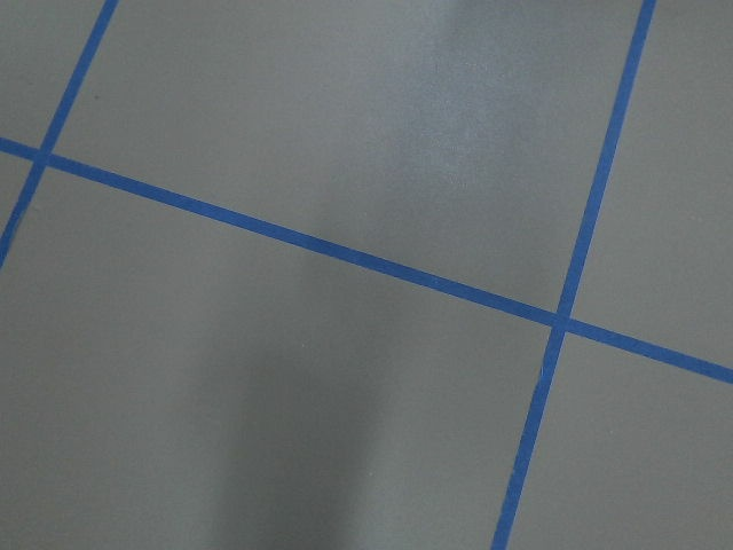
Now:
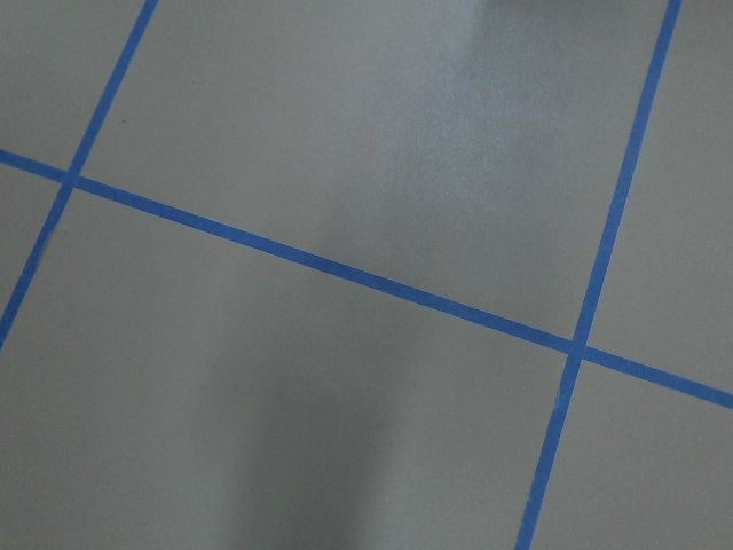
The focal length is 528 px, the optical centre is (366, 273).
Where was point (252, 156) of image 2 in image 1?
[230, 131]
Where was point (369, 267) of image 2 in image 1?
[351, 243]
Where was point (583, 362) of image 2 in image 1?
[567, 334]
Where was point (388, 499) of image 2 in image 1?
[373, 474]
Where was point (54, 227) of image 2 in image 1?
[27, 206]
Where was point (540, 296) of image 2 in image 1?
[523, 269]
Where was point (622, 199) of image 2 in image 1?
[605, 171]
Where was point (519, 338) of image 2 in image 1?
[502, 312]
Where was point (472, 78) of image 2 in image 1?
[453, 50]
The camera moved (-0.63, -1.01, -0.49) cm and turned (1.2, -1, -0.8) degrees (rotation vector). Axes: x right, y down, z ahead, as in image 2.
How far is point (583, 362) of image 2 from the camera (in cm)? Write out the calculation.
Same point in image 1: (567, 334)
Lens distortion: small
With the camera's turn undone = (567, 334) rotated by (-1.2, 1, 0.8) degrees = (577, 349)
Parallax in y = 349 − 362 = -13 px
Pixels from centre = 349 − 273 = 76 px
Depth = (focal length × move down − pixels from centre × move ahead) / parallax = (528 × (-1.01) − 76 × (-0.49)) / (-13) = (-533.28 − (-37.24)) / (-13) = -496.04 / (-13) = 38.2 cm
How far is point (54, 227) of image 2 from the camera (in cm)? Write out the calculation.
Same point in image 1: (27, 206)
Lens distortion: small
With the camera's turn undone = (27, 206) rotated by (-1.2, 1, 0.8) degrees = (42, 213)
Parallax in y = 213 − 227 = -14 px
Pixels from centre = 213 − 273 = -60 px
Depth = (focal length × move down − pixels from centre × move ahead) / parallax = (528 × (-1.01) − (-60) × (-0.49)) / (-14) = (-533.28 − 29.4) / (-14) = -562.68 / (-14) = 40.2 cm
